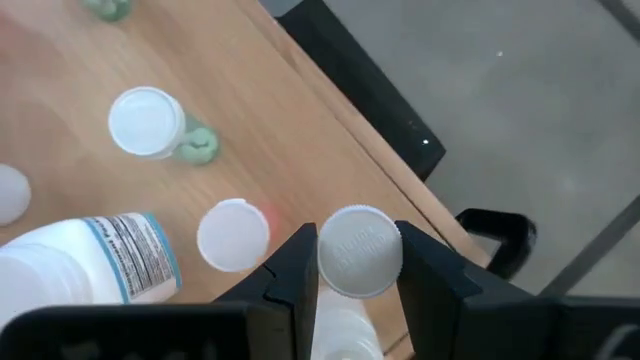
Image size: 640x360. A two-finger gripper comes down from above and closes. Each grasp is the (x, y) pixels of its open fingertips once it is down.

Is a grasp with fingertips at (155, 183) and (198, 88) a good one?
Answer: Yes

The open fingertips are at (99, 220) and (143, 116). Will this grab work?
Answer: No

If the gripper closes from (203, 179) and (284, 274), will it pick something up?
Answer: Yes

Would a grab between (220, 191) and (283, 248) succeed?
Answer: Yes

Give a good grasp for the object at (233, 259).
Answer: [[222, 181], [269, 271]]

